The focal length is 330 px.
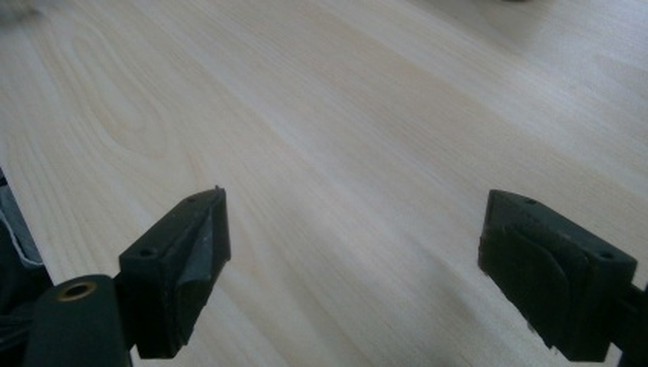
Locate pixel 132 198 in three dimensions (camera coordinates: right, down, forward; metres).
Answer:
(-0.087, 0.007, 0.150)

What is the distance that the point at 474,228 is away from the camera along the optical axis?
13.1cm

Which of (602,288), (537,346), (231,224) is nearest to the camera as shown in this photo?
(602,288)

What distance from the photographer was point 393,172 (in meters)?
0.15

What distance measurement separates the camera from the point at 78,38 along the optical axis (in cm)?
21.0

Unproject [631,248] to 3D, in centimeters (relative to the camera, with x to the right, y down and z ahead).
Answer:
(11.4, 2.4, 12.2)

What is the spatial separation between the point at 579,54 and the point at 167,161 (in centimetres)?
21.5

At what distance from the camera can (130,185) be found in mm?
153

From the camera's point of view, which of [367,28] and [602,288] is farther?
[367,28]

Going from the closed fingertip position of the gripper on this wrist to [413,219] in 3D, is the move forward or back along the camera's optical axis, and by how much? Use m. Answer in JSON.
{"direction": "forward", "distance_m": 0.022}

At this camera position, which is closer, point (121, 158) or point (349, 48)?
point (121, 158)

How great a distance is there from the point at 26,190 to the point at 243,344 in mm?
131

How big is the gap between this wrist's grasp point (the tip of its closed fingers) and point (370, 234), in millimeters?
27

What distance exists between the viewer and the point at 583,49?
17.2cm

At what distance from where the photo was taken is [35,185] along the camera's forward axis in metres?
0.16

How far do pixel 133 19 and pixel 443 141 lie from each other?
20.9 centimetres

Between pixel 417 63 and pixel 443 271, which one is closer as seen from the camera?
pixel 443 271

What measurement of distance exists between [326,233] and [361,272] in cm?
2.1

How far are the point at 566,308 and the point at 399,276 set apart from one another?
0.06 metres

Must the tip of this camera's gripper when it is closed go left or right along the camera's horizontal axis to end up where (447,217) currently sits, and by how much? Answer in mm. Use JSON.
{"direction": "right", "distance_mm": 41}

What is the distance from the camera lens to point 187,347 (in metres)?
0.12

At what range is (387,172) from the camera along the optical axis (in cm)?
14.6

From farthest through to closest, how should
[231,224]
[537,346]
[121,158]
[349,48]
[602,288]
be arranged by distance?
[349,48] > [121,158] > [231,224] > [537,346] > [602,288]

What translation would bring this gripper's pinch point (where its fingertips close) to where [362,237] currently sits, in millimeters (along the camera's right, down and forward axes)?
(7, 15, 21)

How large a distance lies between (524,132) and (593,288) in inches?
4.19

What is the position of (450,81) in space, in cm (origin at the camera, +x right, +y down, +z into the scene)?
(6.4, -5.2, 16.8)

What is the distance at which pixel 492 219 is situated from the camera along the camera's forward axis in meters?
0.09
